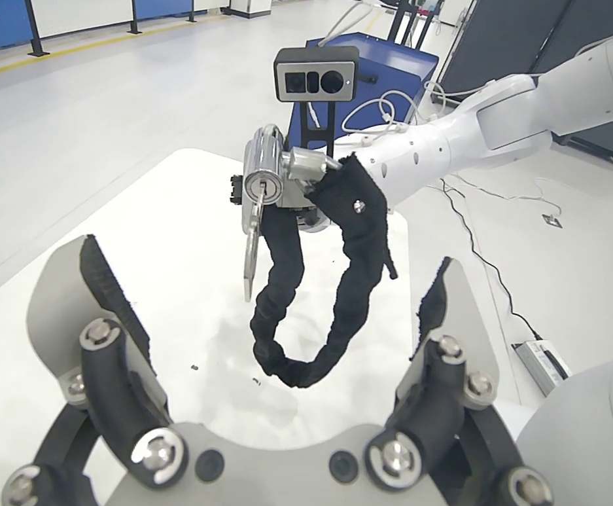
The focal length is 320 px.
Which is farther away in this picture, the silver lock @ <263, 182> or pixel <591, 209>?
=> pixel <591, 209>
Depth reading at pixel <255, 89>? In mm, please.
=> 2911
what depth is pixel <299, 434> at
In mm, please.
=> 365
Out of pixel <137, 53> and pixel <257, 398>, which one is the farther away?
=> pixel <137, 53>
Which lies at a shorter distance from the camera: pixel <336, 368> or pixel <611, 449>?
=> pixel <611, 449>
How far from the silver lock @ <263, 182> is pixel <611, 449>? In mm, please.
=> 392
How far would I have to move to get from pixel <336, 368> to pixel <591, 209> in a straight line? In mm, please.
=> 3291
